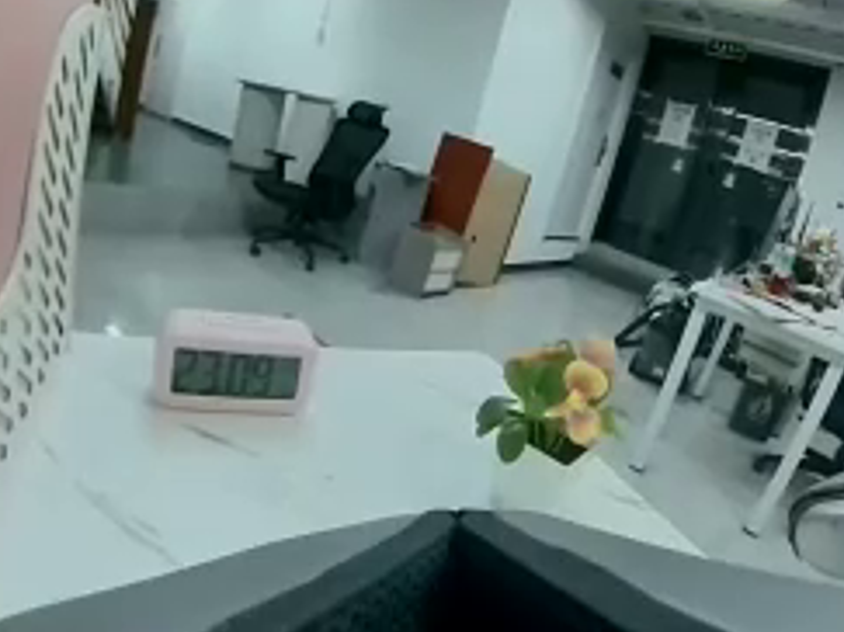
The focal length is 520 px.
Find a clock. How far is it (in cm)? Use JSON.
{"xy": [213, 359], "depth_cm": 40.5}
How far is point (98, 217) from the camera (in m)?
2.689
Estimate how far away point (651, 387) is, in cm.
267.4
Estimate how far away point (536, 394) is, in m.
0.386
